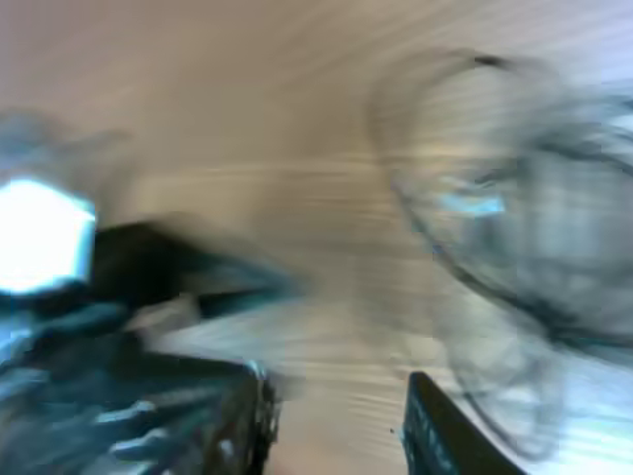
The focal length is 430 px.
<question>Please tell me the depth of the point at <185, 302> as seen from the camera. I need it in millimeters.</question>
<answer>Depth: 239 millimeters.</answer>
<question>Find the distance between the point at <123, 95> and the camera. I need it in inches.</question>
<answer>About 21.8 inches.</answer>
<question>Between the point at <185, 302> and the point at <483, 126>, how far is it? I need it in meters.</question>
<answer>That's roughly 0.212 meters.</answer>
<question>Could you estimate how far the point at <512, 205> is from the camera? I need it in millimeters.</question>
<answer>Somewhere near 265 millimeters.</answer>
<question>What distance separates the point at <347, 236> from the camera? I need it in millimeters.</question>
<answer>The point at <347, 236> sits about 355 millimeters away.</answer>
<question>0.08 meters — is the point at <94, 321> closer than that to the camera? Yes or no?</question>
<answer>No</answer>
